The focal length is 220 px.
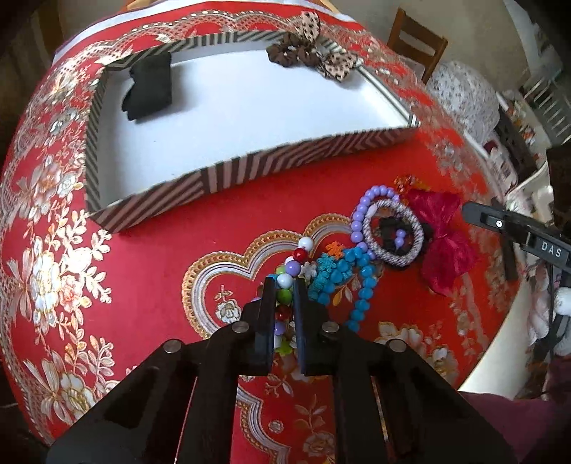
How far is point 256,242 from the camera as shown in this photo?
0.153 m

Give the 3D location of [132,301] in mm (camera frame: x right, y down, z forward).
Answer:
(-102, 46, 120)

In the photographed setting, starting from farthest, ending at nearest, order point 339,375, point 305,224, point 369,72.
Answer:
point 369,72 → point 305,224 → point 339,375

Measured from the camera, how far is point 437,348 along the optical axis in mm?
157

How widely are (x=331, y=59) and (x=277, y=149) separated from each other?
21.2cm

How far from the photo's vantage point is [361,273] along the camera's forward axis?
0.162 meters

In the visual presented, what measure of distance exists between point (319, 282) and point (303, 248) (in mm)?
24

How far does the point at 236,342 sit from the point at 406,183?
0.731 feet

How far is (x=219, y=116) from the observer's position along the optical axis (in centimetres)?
18.0

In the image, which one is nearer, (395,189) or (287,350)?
(287,350)

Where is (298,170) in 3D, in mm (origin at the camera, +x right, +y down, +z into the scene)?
(14, -54, 181)

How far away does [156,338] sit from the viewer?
0.116 meters

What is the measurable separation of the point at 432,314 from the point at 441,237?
0.247ft

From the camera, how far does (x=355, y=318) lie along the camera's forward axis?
0.474 ft

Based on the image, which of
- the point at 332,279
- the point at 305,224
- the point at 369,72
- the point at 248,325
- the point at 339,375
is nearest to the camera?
the point at 339,375

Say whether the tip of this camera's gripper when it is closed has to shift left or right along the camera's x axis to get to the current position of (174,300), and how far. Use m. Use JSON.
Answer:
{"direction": "left", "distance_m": 0.071}

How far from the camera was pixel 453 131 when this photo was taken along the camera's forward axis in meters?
0.312

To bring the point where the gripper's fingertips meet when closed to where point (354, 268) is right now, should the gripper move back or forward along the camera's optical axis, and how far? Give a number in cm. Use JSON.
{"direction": "forward", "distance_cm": 3.2}

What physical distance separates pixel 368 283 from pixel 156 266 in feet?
0.506

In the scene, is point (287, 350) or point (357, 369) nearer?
point (357, 369)

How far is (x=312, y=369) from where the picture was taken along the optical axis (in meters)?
0.064

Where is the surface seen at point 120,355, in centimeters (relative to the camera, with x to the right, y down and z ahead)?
(-11.2, 8.5, 10.4)

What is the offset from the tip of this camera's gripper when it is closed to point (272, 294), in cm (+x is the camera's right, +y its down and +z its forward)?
(-0.5, -0.6, -2.7)

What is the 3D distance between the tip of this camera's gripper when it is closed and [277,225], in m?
0.051

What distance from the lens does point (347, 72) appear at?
220 millimetres

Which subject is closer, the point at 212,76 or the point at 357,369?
the point at 357,369

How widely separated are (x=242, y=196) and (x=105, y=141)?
142mm
